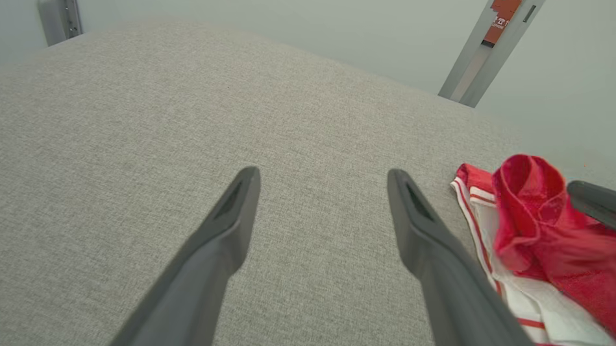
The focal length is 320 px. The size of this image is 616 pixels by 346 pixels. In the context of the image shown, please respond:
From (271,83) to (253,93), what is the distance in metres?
0.03

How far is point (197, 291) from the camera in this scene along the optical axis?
0.219 ft

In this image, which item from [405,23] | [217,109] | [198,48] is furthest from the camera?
[405,23]

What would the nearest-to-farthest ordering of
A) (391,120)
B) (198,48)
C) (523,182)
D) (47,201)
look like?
1. (47,201)
2. (523,182)
3. (391,120)
4. (198,48)

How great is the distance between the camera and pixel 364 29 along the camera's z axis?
2.273 ft

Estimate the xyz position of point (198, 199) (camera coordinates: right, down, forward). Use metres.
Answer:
(-0.076, 0.018, 0.221)

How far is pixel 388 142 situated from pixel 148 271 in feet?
0.77

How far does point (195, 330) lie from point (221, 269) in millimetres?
14

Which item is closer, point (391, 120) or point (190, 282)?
point (190, 282)

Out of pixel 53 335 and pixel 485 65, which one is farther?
pixel 485 65

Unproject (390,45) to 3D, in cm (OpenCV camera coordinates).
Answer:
(18.9, -29.2, 70.3)

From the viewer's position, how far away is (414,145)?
1.056 ft

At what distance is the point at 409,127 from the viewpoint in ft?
1.14

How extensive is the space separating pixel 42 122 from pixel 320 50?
1.999 ft

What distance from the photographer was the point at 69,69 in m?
0.30

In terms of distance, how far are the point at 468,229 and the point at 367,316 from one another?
120 mm

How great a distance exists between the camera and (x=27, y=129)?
234 mm

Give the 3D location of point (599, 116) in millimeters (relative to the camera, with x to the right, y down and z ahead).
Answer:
(686, -132, 700)

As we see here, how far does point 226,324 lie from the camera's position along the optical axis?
0.574 ft

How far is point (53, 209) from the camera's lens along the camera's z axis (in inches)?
7.71

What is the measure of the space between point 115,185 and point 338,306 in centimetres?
16.8

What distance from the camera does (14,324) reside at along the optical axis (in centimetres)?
15.5
